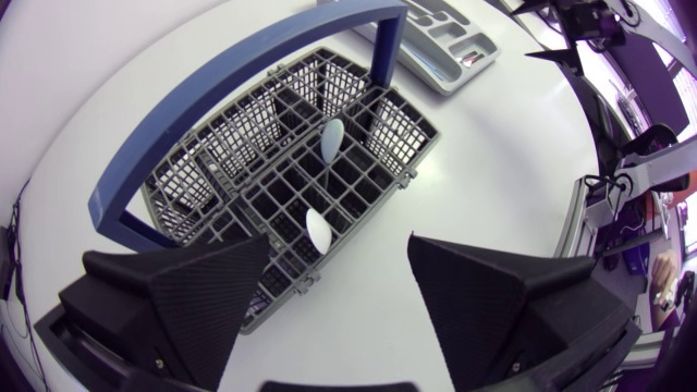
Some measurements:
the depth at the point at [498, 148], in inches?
14 inches, roughly.
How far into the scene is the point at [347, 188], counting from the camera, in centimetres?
Its depth is about 17 centimetres.
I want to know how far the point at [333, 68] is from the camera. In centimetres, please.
21 centimetres.
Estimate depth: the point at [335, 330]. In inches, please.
I'd say 9 inches.
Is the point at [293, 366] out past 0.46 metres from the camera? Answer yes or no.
no
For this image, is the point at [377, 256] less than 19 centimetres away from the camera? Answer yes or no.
no
